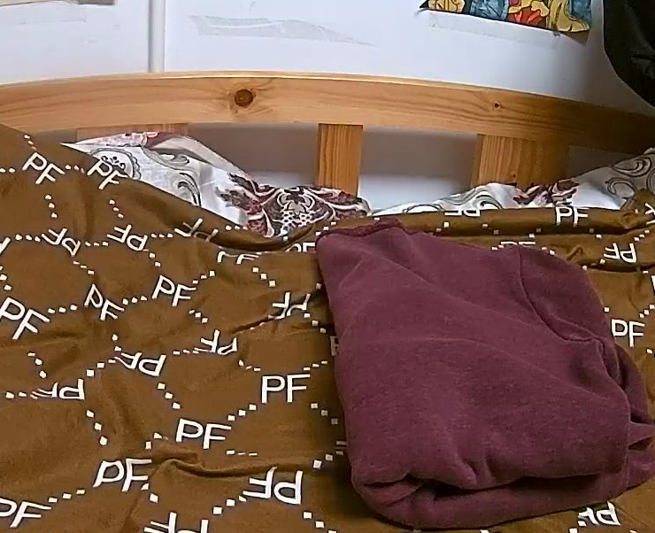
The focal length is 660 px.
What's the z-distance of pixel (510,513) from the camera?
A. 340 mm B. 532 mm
A. 340 mm
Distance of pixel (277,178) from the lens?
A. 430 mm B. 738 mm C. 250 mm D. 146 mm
B. 738 mm
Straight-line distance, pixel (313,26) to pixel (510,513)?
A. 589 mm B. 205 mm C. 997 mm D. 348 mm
A. 589 mm
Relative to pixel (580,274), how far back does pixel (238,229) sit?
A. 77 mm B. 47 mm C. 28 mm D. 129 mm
D. 129 mm
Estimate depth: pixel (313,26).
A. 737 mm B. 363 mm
A. 737 mm
